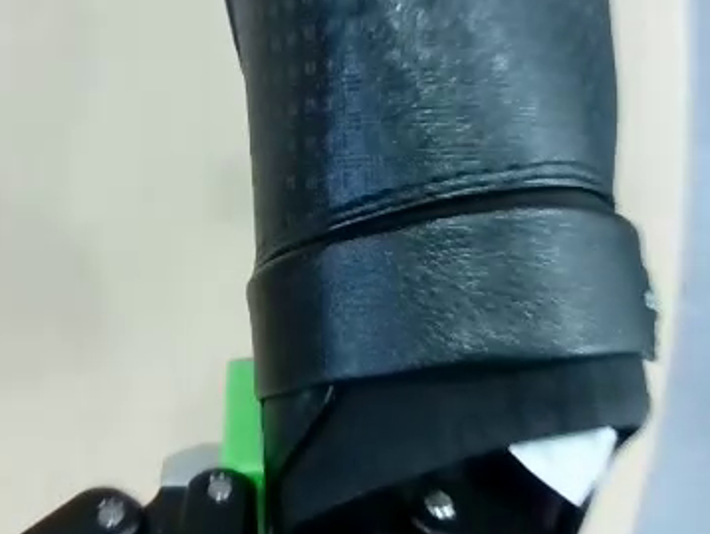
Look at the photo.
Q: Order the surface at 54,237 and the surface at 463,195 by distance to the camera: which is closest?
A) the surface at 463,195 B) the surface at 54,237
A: A) the surface at 463,195
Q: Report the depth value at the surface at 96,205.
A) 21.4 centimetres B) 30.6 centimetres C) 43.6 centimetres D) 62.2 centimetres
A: B) 30.6 centimetres
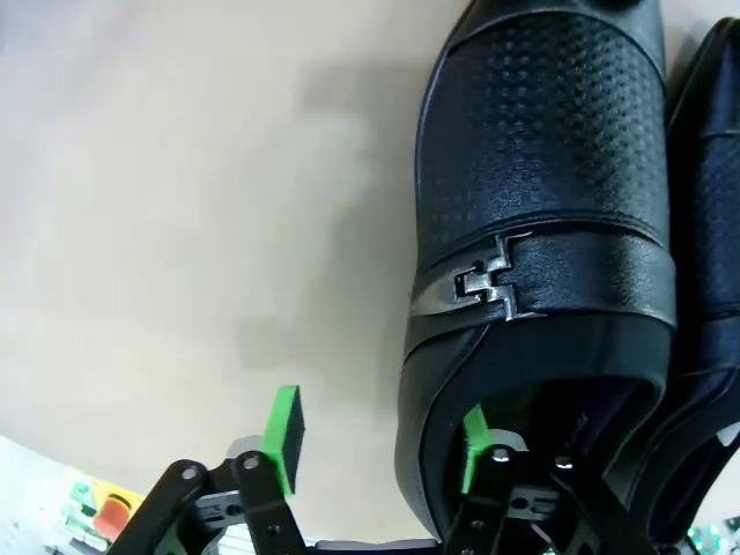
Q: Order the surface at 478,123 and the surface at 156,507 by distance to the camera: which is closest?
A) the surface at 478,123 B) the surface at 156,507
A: B) the surface at 156,507
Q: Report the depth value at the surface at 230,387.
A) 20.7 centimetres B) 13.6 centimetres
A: A) 20.7 centimetres
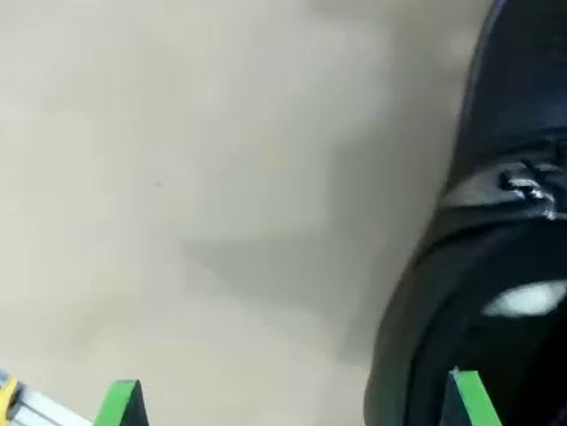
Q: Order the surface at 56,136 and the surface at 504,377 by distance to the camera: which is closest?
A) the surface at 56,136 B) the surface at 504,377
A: B) the surface at 504,377
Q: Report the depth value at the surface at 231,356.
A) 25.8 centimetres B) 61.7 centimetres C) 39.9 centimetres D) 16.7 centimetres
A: A) 25.8 centimetres
